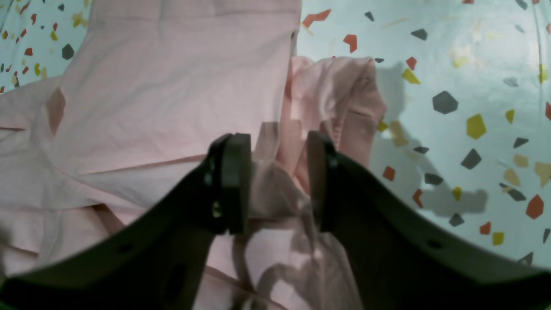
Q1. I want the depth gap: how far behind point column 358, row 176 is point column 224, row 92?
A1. About 0.090m

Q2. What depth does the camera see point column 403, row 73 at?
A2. About 0.149m

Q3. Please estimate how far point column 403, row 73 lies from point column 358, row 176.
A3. About 0.107m

